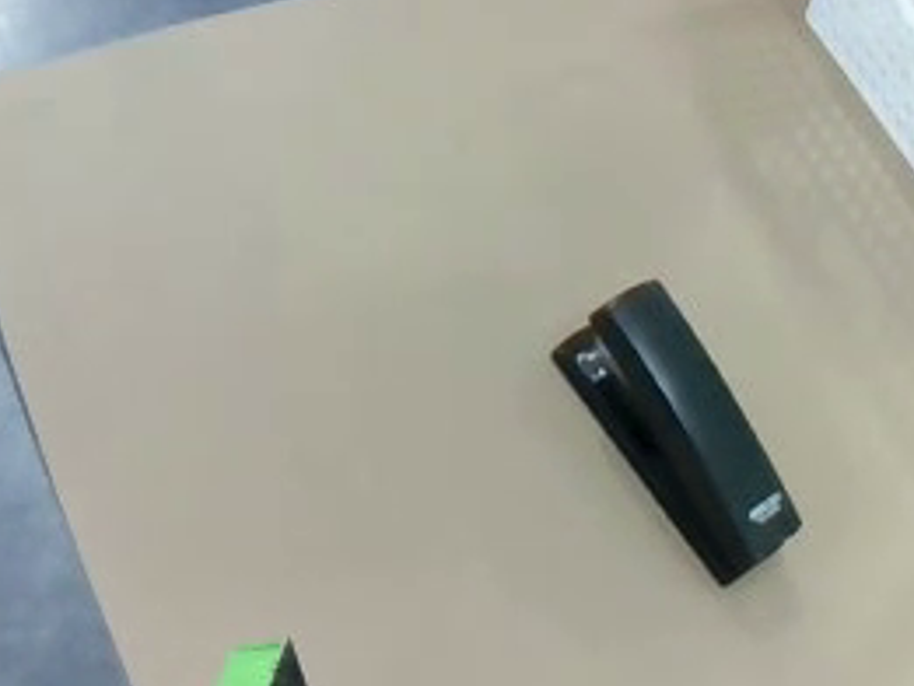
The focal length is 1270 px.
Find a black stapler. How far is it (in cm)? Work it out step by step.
Position in the image: (635, 362)
Edges: (600, 312), (776, 552)
Size in the image = sqrt((776 - 600)**2 + (552 - 312)**2) = 298 px
Physical size ~ 11.2 cm
Depth = focal length * physical size / size in the image = 1270 * 11.2 / 298 = 47.7 cm
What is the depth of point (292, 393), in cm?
48.5
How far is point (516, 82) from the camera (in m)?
0.591
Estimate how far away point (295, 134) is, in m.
0.544
